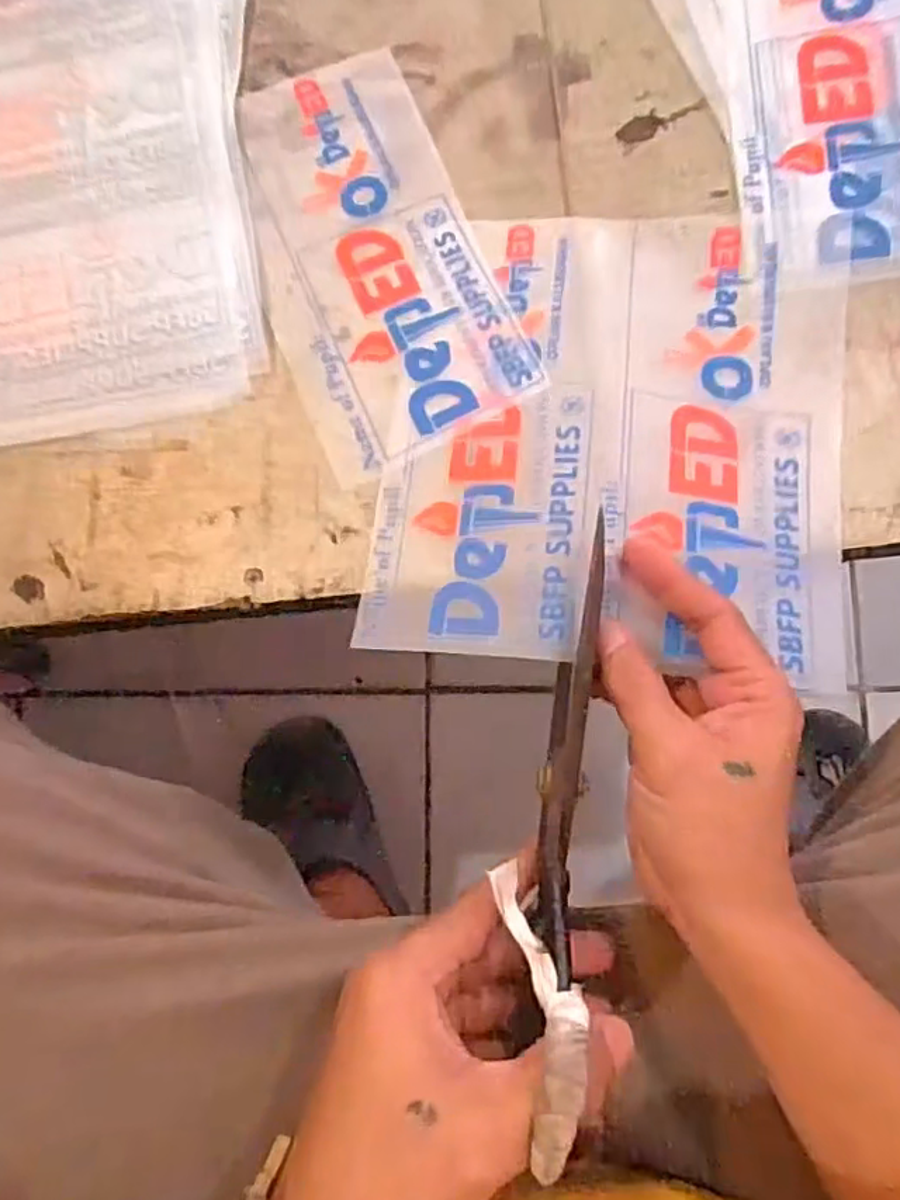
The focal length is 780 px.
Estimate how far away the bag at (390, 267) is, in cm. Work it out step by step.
Edges: (275, 84), (444, 430)
Actual span ≈ 20.1 cm
Span in pixels = √((444 - 275)² + (430 - 84)²) = 385 px
Depth = focal length · actual span / span in pixels = 780 · 20.1 / 385 = 40.7 cm
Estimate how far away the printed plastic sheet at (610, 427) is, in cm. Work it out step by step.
Edges: (379, 484), (840, 484)
Actual span ≈ 21.5 cm
Span in pixels = 840 - 379 = 461 px
Depth = focal length · actual span / span in pixels = 780 · 21.5 / 461 = 36.4 cm
